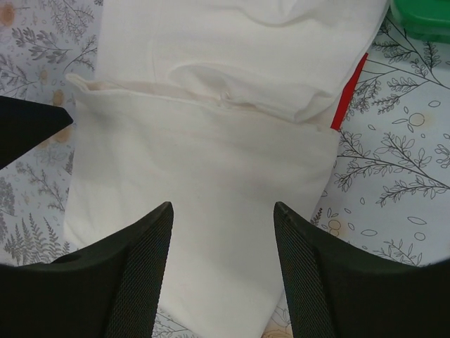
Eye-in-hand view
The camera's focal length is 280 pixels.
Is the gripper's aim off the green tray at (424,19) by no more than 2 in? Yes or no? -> no
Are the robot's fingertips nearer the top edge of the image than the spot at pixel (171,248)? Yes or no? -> yes
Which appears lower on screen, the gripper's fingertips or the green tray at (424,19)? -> the gripper's fingertips
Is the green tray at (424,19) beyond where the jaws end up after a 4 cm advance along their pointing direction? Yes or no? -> yes
